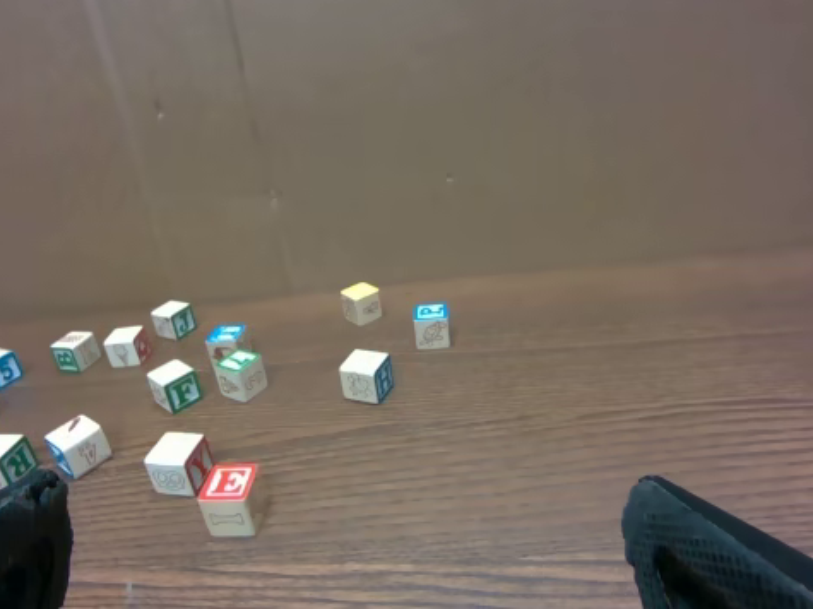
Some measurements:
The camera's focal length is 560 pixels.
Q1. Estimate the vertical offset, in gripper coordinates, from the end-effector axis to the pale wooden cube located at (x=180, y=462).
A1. 6.9 inches down

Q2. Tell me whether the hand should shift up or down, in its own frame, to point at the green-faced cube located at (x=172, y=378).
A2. down

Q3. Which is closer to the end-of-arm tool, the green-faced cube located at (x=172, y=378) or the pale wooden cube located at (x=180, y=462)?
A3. the pale wooden cube

